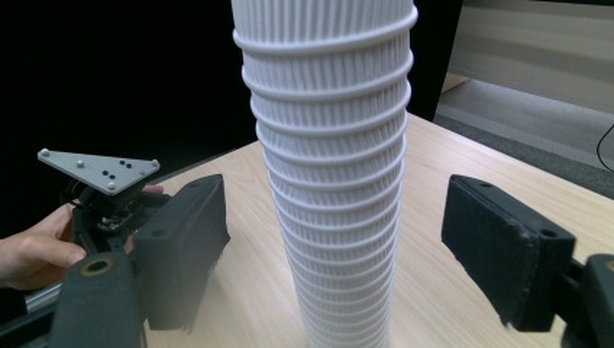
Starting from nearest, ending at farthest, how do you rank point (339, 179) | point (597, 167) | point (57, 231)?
point (339, 179), point (57, 231), point (597, 167)

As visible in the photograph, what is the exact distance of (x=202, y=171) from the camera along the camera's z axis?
565 millimetres

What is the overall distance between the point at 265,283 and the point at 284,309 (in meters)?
0.042

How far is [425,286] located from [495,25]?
5.053 feet

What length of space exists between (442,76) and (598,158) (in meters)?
0.744

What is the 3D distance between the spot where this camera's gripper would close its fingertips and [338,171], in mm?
33

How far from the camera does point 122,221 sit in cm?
30.7

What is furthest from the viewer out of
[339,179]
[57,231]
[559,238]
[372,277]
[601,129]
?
[601,129]

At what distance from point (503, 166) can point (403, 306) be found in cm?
29.2

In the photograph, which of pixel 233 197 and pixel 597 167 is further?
pixel 597 167

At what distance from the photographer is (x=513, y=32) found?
4.548 ft

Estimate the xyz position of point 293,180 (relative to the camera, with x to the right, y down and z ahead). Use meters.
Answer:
(-0.006, 0.003, 0.154)

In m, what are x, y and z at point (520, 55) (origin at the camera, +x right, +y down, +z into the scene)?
(0.958, -0.527, 1.398)

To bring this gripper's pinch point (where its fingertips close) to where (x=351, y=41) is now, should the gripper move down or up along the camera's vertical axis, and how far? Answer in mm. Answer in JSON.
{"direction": "up", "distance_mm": 53}

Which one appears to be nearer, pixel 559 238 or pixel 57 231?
pixel 559 238

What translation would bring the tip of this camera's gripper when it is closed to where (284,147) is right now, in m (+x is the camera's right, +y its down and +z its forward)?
(-0.019, -0.019, 0.033)

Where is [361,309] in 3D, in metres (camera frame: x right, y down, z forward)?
(0.038, 0.094, 0.218)

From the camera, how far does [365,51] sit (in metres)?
0.116

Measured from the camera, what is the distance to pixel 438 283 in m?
0.343

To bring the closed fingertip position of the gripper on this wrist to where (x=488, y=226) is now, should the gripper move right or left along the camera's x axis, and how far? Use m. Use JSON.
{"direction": "right", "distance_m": 0.038}

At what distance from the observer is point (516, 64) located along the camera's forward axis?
1.424 meters

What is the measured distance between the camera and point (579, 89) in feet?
4.156

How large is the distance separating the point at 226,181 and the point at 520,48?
1494 millimetres

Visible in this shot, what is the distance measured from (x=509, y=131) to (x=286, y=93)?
184.7 centimetres

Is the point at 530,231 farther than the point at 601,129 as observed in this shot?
No

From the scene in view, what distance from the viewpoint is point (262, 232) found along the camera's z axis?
0.433 m

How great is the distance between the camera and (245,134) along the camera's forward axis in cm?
130.4
